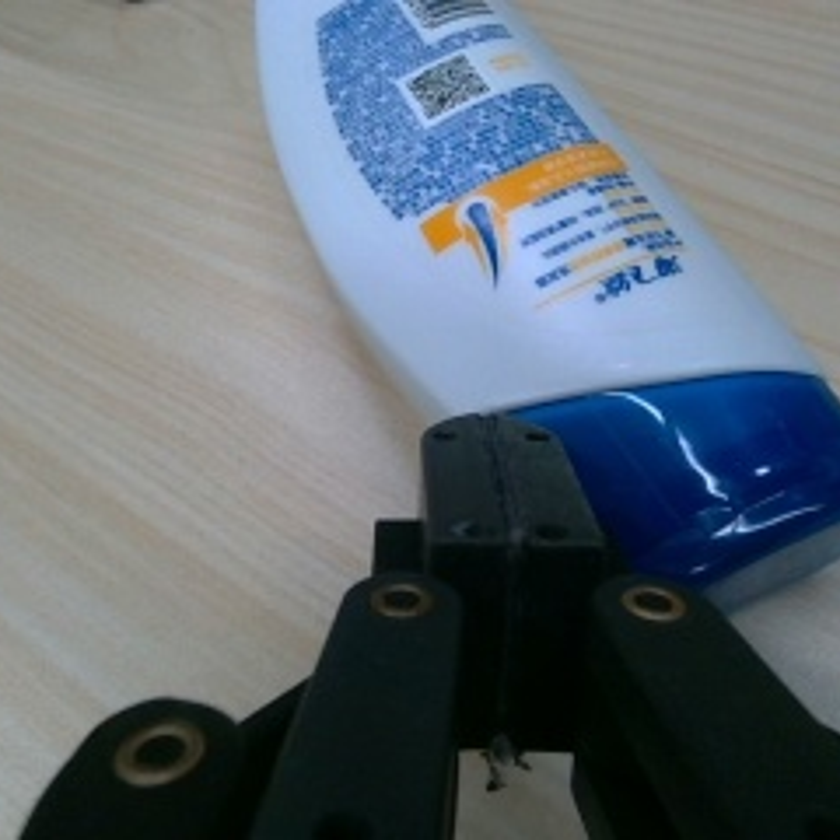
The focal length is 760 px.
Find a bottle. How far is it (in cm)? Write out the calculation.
Pixel: (551, 302)
Edges: (411, 401), (664, 184)
Size in the image = sqrt((664 - 411)**2 + (401 - 184)**2) = 333 px
Physical size ~ 5.8 cm
Distance = focal length * physical size / size in the image = 760 * 5.8 / 333 = 13.2 cm
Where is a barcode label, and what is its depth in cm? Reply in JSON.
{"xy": [449, 85], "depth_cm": 14.6}
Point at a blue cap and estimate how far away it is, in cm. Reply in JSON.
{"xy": [740, 481], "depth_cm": 10.6}
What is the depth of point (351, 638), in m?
0.065
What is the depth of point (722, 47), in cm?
18.8
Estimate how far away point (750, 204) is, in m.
0.162
